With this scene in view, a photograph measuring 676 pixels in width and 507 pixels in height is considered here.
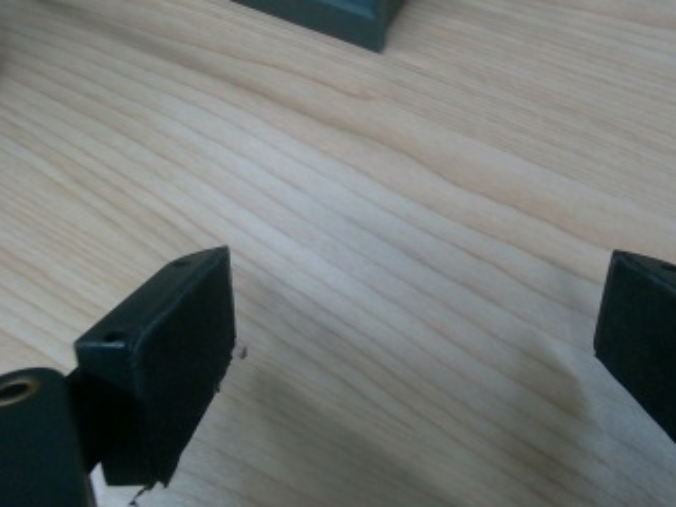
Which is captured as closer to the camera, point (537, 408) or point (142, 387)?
point (142, 387)

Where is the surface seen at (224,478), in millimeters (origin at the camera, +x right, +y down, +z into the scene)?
(-24, 49, 101)

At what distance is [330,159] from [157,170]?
5.4 cm

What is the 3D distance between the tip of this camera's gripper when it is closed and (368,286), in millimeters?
13

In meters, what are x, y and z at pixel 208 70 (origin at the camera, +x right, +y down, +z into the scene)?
(-0.046, -0.066, 0.168)

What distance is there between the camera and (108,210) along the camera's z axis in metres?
0.14

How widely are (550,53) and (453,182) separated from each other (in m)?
0.07

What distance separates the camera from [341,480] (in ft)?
0.33

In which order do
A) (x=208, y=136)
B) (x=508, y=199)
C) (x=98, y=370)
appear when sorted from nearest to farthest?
1. (x=98, y=370)
2. (x=508, y=199)
3. (x=208, y=136)

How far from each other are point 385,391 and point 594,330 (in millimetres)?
55

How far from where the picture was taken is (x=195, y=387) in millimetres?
79

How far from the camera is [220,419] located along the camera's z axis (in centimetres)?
10.8

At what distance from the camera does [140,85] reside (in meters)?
0.17

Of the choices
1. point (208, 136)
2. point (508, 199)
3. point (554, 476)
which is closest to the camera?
point (554, 476)

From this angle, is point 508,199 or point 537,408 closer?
point 537,408

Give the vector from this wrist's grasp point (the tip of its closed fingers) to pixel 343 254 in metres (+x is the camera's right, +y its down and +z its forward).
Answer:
(-0.015, -0.006, 0.015)

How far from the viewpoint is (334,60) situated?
6.55 inches

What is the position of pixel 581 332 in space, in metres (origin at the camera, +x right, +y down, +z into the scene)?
(0.061, 0.020, 0.110)

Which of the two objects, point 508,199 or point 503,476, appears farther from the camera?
point 508,199

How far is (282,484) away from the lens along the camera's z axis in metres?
0.10

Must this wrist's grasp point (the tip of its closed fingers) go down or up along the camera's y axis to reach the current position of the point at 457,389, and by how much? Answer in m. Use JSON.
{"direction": "down", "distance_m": 0.026}

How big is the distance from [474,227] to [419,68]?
68 mm

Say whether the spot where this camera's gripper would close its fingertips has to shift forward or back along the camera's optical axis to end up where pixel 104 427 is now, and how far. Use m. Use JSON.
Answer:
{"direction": "back", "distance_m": 0.045}

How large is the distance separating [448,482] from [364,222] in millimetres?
69

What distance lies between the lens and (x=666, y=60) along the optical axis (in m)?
0.16

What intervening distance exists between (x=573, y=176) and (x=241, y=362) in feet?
0.36

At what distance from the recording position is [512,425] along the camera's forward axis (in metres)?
0.10
